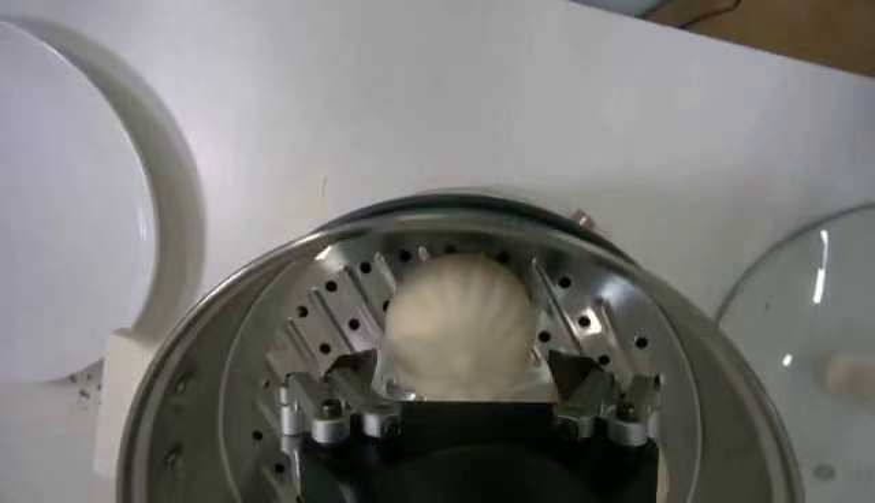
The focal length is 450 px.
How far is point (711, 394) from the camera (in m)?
0.223
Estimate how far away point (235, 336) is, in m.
0.240
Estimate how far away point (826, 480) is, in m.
0.406
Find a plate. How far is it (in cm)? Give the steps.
Position in the image: (77, 209)
Edge pixels: (78, 71), (78, 369)
Apparent span = 369 - 71 = 298 px
Actual span ≈ 26.8 cm
Distance from the camera = focal length × actual span / apparent span = 450 × 26.8 / 298 = 40.5 cm
